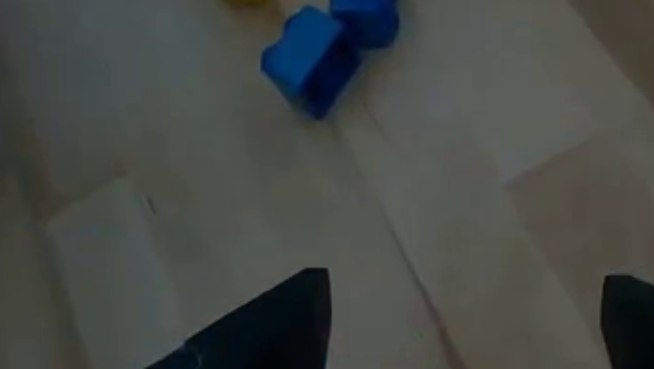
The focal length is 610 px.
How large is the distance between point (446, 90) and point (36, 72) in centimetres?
19.4

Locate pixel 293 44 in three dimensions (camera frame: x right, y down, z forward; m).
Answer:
(-0.012, -0.054, 0.238)

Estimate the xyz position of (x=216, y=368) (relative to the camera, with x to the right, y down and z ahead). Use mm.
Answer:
(-12, 21, 71)

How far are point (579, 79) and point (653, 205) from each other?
58 millimetres

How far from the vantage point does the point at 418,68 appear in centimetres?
25.6

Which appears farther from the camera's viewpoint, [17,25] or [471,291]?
[17,25]

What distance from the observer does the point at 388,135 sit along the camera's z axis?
0.827 feet

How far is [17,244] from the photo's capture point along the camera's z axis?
285 millimetres

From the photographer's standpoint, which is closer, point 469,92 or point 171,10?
point 469,92

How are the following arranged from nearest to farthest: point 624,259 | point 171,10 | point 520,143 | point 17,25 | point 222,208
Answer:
point 624,259
point 520,143
point 222,208
point 171,10
point 17,25

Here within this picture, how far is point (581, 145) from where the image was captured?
9.02 inches

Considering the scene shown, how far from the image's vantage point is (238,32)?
284 millimetres

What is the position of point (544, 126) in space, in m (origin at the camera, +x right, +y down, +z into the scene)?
(0.087, -0.023, 0.235)

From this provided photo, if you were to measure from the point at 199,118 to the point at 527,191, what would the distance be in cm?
14.5

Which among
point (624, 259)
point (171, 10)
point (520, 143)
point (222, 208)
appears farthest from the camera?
point (171, 10)

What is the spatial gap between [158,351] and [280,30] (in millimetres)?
145

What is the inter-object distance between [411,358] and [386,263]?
0.038m

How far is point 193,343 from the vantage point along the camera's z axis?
79 mm

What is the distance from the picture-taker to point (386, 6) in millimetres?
240

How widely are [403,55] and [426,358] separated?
0.412 feet

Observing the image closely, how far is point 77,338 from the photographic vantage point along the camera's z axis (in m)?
0.266

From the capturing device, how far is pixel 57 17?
313 millimetres

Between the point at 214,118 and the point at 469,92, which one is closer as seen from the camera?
the point at 469,92
